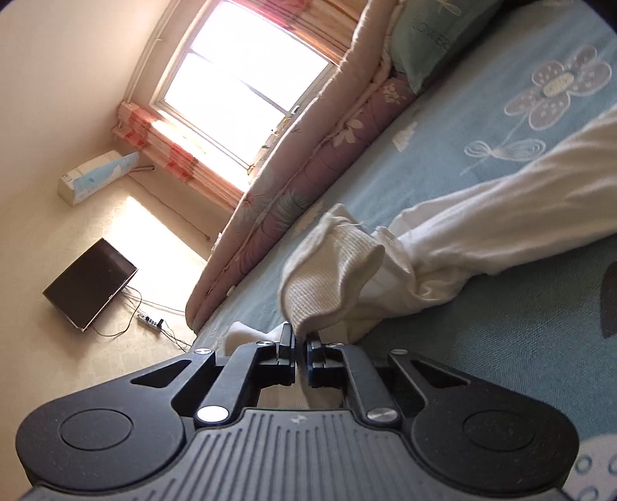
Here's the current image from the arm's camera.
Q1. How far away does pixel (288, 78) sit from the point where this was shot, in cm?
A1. About 218.0 cm from the camera.

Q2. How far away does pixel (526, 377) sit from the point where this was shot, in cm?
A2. About 9.9 cm from the camera.

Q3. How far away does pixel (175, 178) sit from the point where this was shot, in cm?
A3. About 279.7 cm from the camera.

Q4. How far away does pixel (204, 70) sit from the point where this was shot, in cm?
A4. About 224.4 cm from the camera.

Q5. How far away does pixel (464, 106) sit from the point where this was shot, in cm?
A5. About 34.5 cm from the camera.

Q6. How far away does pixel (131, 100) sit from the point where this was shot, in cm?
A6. About 240.4 cm from the camera.

